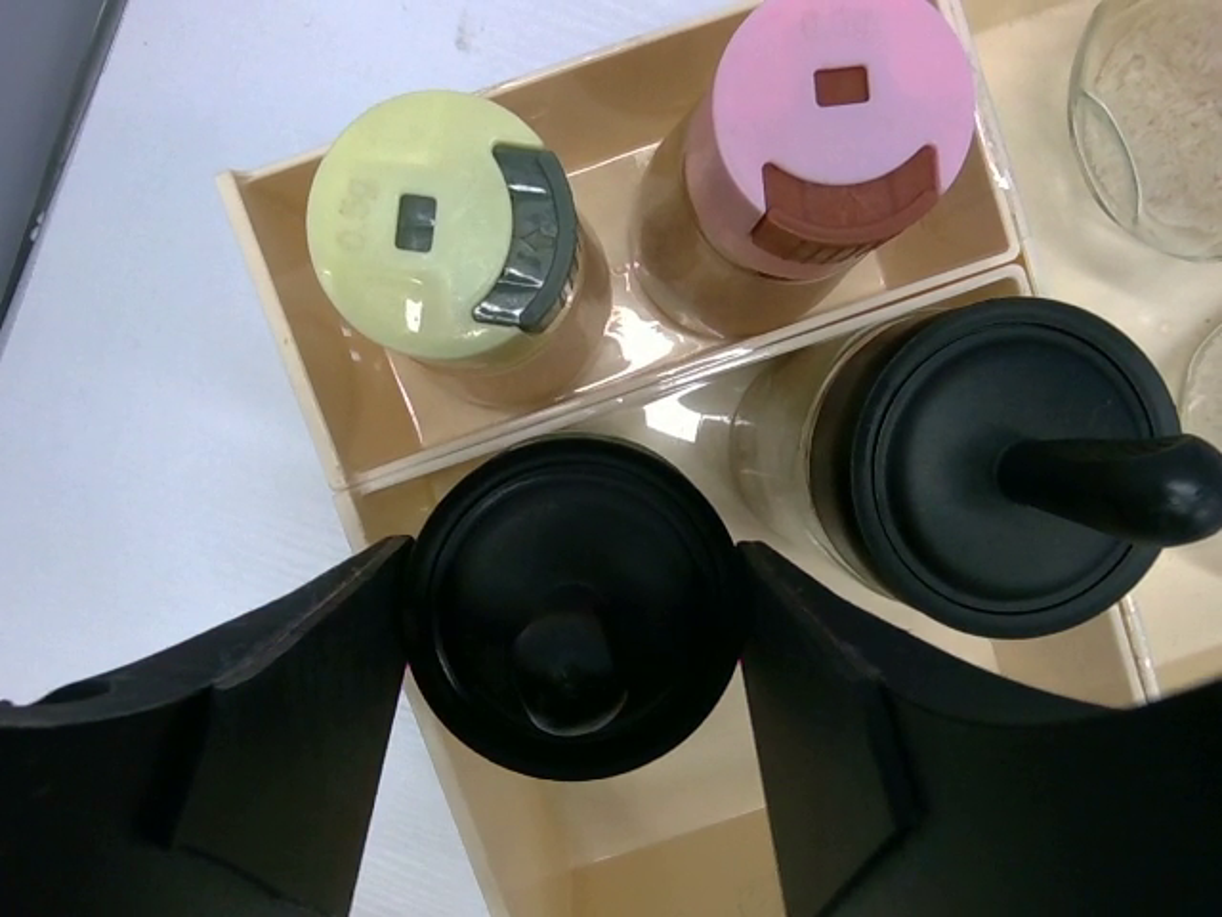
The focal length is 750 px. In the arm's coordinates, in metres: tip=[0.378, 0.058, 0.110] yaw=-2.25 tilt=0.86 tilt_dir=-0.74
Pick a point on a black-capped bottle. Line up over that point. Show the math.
Black-capped bottle: at (571, 658)
Going straight down, the gripper lands at: (575, 556)
Gap right in the picture: about -0.002 m
Gap up in the picture: about -0.008 m
Picture right, in the arm's axes = (cos(yaw), sin(yaw)) = (cos(-2.25), sin(-2.25)) = (-0.628, -0.778)
Picture up, in the arm's axes = (-sin(yaw), cos(yaw)) = (0.778, -0.628)
Move = gap right * picture right + gap up * picture up = -0.002 * (-0.628, -0.778) + (-0.008) * (0.778, -0.628) = (-0.005, 0.007) m
New position = tip + move = (0.378, 0.058) + (-0.005, 0.007) = (0.373, 0.065) m
Distance to move = sqrt((-0.005)^2 + 0.007^2) = 0.009 m
Lined up already (within 0.02 m)? 0.009 < 0.02, so yes
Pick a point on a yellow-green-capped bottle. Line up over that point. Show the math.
Yellow-green-capped bottle: at (430, 222)
Going straight down, the gripper lands at: (575, 556)
Gap right in the picture: about -0.025 m
Gap up in the picture: about 0.060 m
Picture right, in the arm's axes = (cos(yaw), sin(yaw)) = (cos(-2.25), sin(-2.25)) = (-0.628, -0.778)
Picture up, in the arm's axes = (-sin(yaw), cos(yaw)) = (0.778, -0.628)
Move = gap right * picture right + gap up * picture up = -0.025 * (-0.628, -0.778) + 0.060 * (0.778, -0.628) = (0.062, -0.018) m
New position = tip + move = (0.378, 0.058) + (0.062, -0.018) = (0.440, 0.040) m
Distance to move = sqrt(0.062^2 + (-0.018)^2) = 0.065 m
Lined up already (within 0.02 m)? 0.065 >= 0.02, so no
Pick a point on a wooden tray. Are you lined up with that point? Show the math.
Wooden tray: at (287, 287)
Going straight down, the gripper lands at: (575, 556)
Gap right in the picture: about -0.064 m
Gap up in the picture: about 0.058 m
Picture right, in the arm's axes = (cos(yaw), sin(yaw)) = (cos(-2.25), sin(-2.25)) = (-0.628, -0.778)
Picture up, in the arm's axes = (-sin(yaw), cos(yaw)) = (0.778, -0.628)
Move = gap right * picture right + gap up * picture up = -0.064 * (-0.628, -0.778) + 0.058 * (0.778, -0.628) = (0.085, 0.013) m
New position = tip + move = (0.378, 0.058) + (0.085, 0.013) = (0.463, 0.071) m
Distance to move = sqrt(0.085^2 + 0.013^2) = 0.086 m
Lined up (within 0.02 m)? 0.086 >= 0.02, so no
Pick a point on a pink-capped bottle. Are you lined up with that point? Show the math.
Pink-capped bottle: at (841, 107)
Going straight down, the gripper lands at: (575, 556)
Gap right in the picture: about 0.045 m
Gap up in the picture: about 0.080 m
Picture right, in the arm's axes = (cos(yaw), sin(yaw)) = (cos(-2.25), sin(-2.25)) = (-0.628, -0.778)
Picture up, in the arm's axes = (-sin(yaw), cos(yaw)) = (0.778, -0.628)
Move = gap right * picture right + gap up * picture up = 0.045 * (-0.628, -0.778) + 0.080 * (0.778, -0.628) = (0.034, -0.085) m
New position = tip + move = (0.378, 0.058) + (0.034, -0.085) = (0.412, -0.027) m
Distance to move = sqrt(0.034^2 + (-0.085)^2) = 0.092 m
Lined up (within 0.02 m)? 0.092 >= 0.02, so no
